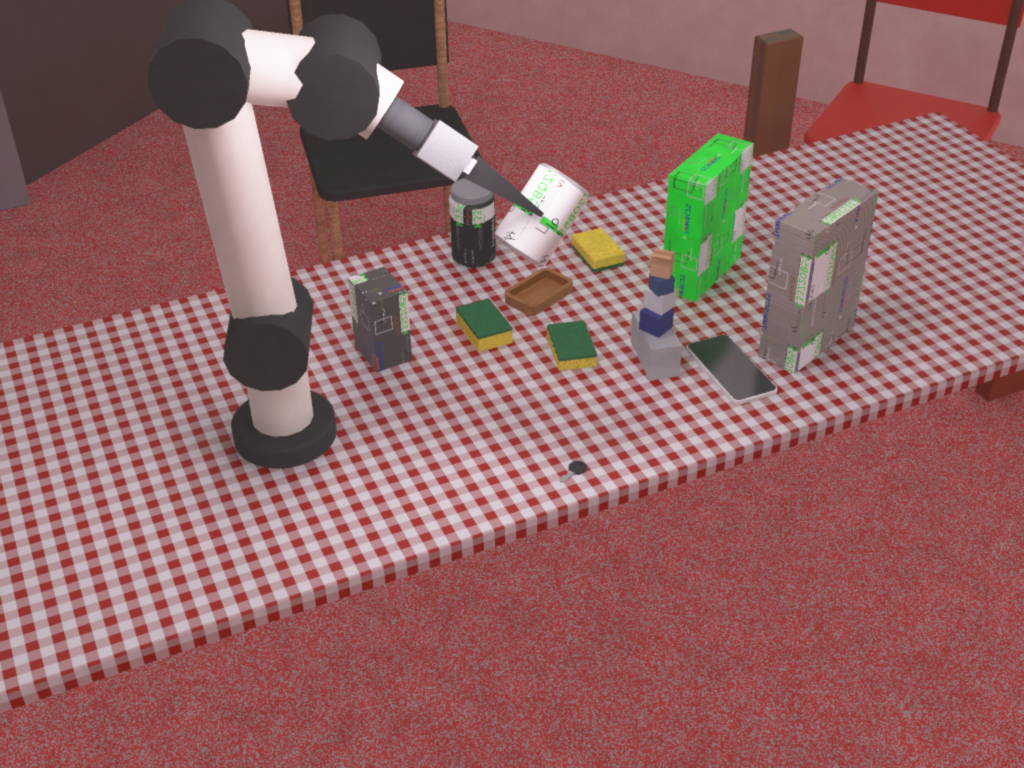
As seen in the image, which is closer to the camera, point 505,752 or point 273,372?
point 273,372

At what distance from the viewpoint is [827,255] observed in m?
1.810

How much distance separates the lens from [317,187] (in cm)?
331.0

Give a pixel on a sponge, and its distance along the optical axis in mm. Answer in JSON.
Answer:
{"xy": [571, 345], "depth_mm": 1921}

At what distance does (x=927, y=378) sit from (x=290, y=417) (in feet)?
2.990

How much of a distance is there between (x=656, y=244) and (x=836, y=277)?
1.306ft

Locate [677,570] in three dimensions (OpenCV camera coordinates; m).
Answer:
(0.364, 0.410, 2.868)

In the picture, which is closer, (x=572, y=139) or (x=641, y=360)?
(x=641, y=360)

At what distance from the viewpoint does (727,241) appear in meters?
2.075

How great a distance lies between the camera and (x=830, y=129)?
351.8cm

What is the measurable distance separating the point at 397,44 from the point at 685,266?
1757 millimetres

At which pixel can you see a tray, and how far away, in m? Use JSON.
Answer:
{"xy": [538, 291], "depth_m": 2.072}

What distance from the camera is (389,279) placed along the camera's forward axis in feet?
6.178

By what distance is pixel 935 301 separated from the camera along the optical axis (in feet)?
6.704

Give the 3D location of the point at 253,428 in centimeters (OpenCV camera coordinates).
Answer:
(-34.9, 6.0, 176.1)

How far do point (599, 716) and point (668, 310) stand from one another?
1.027 meters

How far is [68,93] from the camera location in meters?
4.296

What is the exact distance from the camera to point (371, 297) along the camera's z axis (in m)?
1.847

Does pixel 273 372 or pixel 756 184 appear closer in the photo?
pixel 273 372
